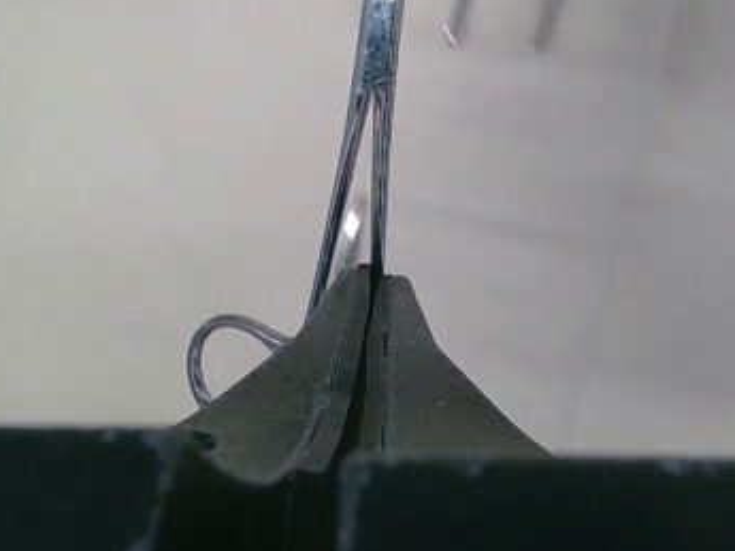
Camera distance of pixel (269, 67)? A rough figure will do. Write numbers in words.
Twenty-seven centimetres.
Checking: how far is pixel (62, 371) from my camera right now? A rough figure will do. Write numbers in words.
Thirty-three centimetres.
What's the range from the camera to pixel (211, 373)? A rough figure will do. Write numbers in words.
Thirty-two centimetres.
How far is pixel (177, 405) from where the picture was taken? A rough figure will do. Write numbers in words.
Thirty-three centimetres.
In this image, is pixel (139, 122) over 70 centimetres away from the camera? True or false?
False.
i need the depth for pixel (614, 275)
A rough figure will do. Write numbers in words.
Twenty-nine centimetres.
